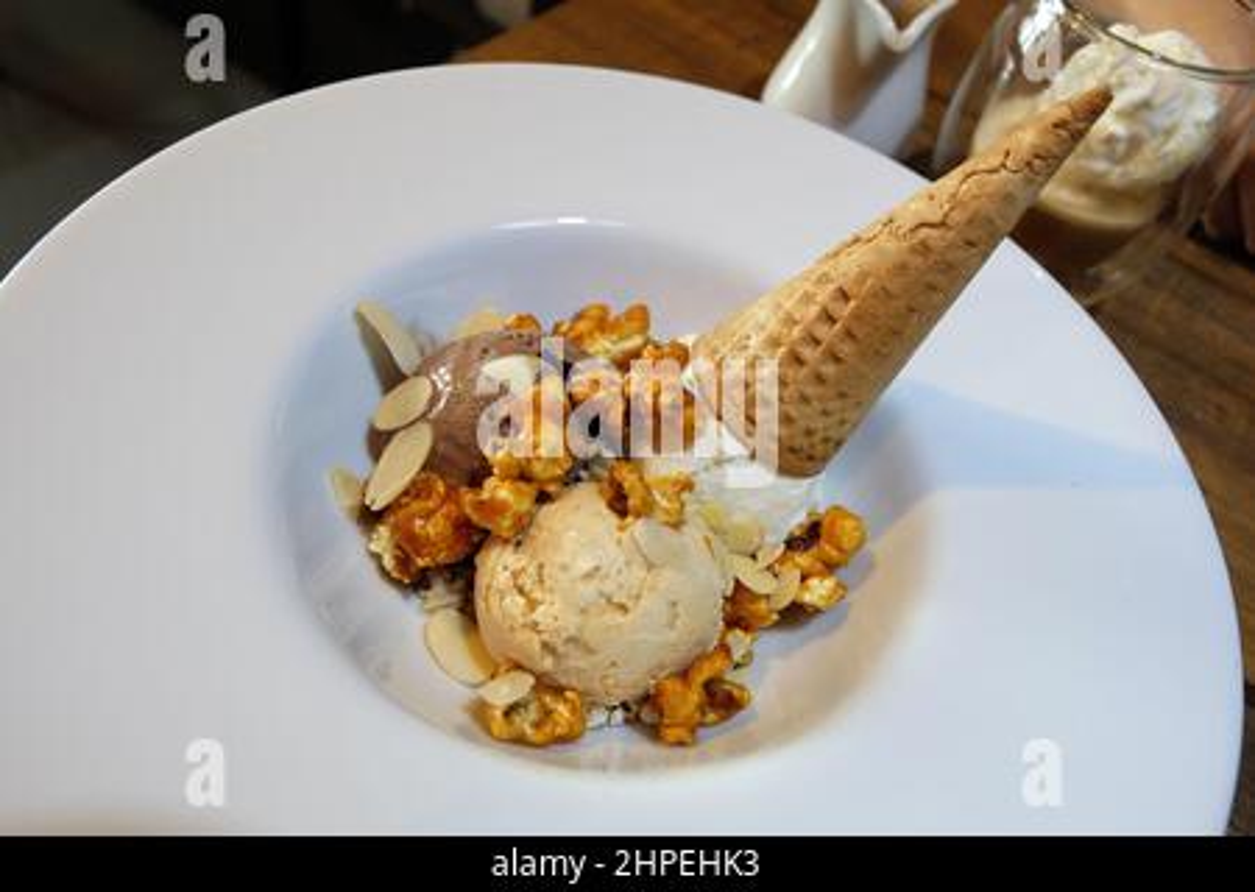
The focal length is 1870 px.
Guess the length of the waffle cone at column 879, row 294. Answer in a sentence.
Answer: Lengthwise, the waffle cone at column 879, row 294 comes in at around 0.105 m.
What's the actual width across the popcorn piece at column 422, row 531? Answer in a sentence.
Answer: The real-world width of the popcorn piece at column 422, row 531 is close to 0.022 m.
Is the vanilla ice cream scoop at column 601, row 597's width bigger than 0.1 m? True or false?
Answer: False.
